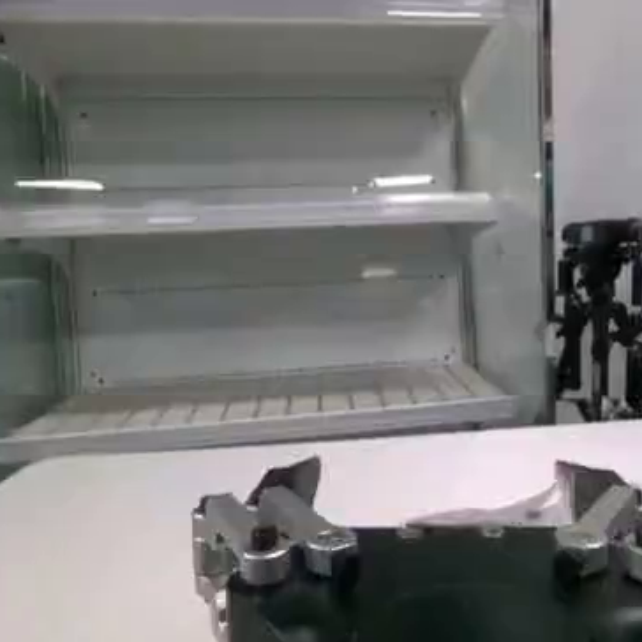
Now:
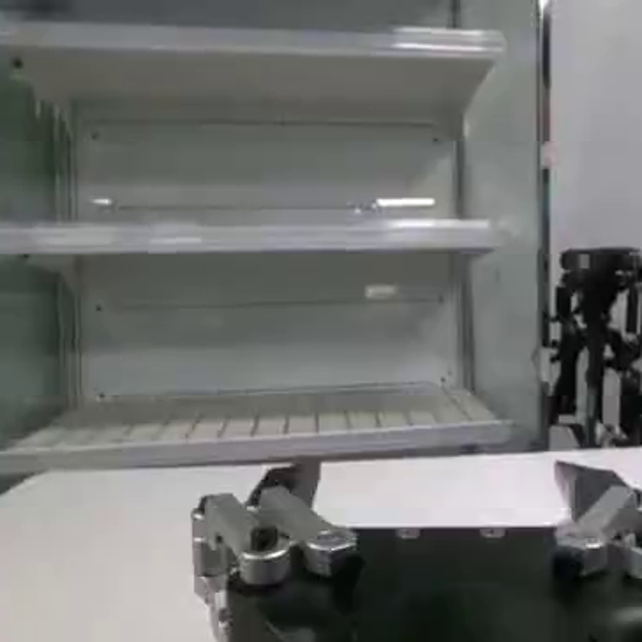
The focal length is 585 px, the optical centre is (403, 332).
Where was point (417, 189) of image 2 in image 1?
[414, 164]
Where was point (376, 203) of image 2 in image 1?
[374, 181]
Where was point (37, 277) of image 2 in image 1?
[30, 262]
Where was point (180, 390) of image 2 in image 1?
[180, 374]
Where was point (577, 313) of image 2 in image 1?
[581, 286]
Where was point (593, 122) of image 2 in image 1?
[593, 92]
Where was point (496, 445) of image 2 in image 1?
[502, 420]
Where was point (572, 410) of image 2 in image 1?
[577, 385]
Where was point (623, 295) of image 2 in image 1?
[628, 267]
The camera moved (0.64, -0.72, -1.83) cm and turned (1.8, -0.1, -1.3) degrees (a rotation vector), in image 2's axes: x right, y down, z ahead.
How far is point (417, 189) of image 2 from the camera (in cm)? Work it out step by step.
Same point in image 1: (414, 164)
Lens distortion: small
Without the rotation = (414, 164) rotated by (-1.8, 0.1, 1.3) degrees = (418, 184)
Disparity in y = 184 − 189 = -5 px, too small to triangulate
Estimated depth ≈ 145.2 cm
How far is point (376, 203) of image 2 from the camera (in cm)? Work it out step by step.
Same point in image 1: (374, 181)
Lens distortion: small
Without the rotation = (374, 181) rotated by (-1.8, 0.1, 1.3) degrees = (378, 200)
Disparity in y = 200 − 203 = -3 px, too small to triangulate
Estimated depth ≈ 143.5 cm
